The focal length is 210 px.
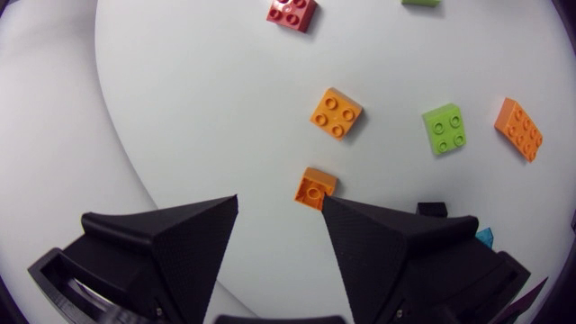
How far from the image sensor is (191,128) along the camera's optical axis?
0.266m

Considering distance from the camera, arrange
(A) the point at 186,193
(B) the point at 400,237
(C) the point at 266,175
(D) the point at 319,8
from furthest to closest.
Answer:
(A) the point at 186,193 > (C) the point at 266,175 > (D) the point at 319,8 > (B) the point at 400,237

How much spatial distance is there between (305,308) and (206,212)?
0.407m

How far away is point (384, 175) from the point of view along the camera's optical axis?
171 millimetres

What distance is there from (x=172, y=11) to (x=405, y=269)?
334 mm

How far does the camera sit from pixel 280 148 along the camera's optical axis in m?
0.212

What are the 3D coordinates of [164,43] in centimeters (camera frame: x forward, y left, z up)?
(23.6, 16.6, 14.9)

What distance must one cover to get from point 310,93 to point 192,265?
159mm

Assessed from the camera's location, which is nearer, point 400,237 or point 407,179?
point 400,237

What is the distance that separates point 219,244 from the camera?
0.312ft

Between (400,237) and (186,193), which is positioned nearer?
(400,237)

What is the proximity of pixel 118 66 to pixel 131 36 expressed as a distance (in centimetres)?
9.9

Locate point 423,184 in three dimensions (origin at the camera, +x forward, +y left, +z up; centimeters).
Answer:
(15.5, -13.7, -3.6)

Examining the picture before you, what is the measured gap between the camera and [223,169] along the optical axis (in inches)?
10.40

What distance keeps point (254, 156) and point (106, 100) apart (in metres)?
0.511

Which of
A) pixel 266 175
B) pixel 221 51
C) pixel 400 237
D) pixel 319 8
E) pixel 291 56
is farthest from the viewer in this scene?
pixel 266 175

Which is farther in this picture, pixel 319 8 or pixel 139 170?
pixel 139 170

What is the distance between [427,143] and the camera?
14.3cm

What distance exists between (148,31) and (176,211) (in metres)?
0.323

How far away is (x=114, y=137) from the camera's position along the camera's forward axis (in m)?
0.436

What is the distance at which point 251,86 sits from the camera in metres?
0.201

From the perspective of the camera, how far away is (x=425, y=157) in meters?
0.148

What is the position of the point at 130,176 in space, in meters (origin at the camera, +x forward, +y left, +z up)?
(0.436, 0.395, -0.081)
